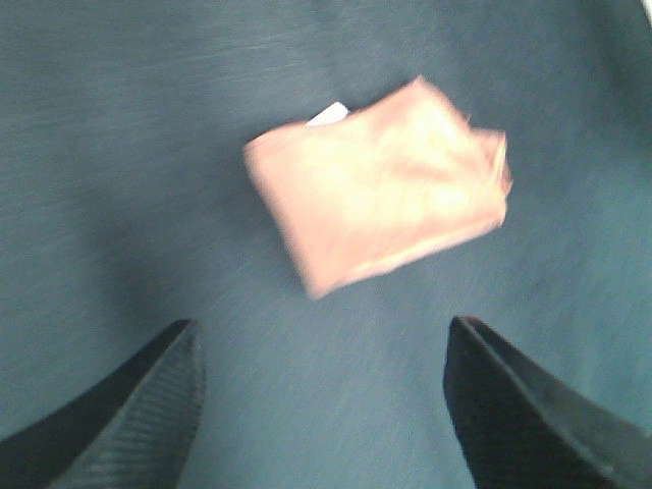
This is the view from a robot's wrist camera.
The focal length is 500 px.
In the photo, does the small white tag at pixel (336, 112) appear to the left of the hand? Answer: No.
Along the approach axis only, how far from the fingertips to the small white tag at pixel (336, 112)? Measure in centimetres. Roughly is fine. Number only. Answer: 31
